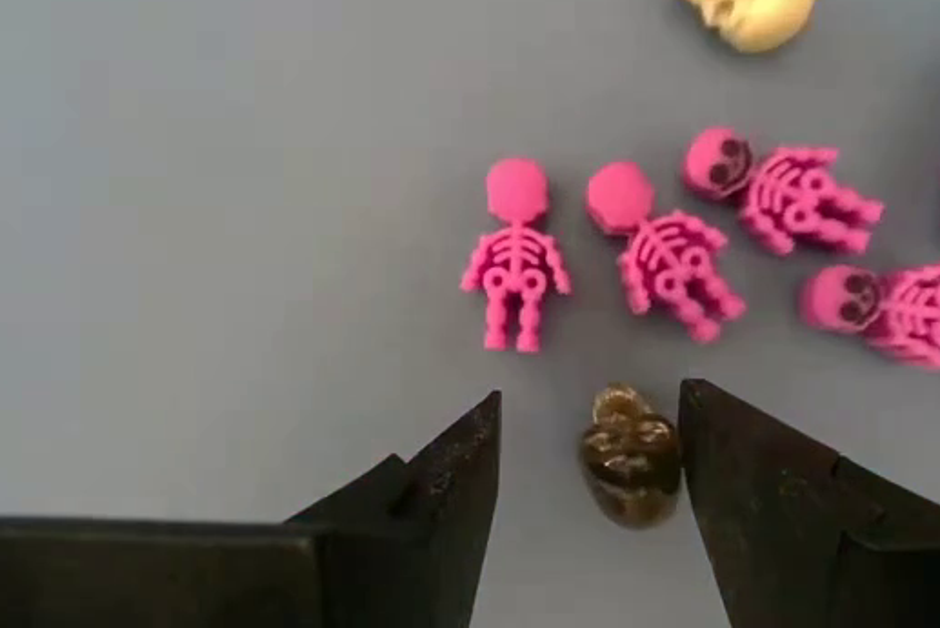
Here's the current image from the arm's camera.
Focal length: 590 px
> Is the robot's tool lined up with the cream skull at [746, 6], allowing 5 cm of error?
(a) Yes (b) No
b
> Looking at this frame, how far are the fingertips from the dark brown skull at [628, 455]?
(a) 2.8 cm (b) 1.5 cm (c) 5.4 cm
b
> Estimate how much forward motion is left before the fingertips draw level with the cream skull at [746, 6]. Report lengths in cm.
1.5 cm.
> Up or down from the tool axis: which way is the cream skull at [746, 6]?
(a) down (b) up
b
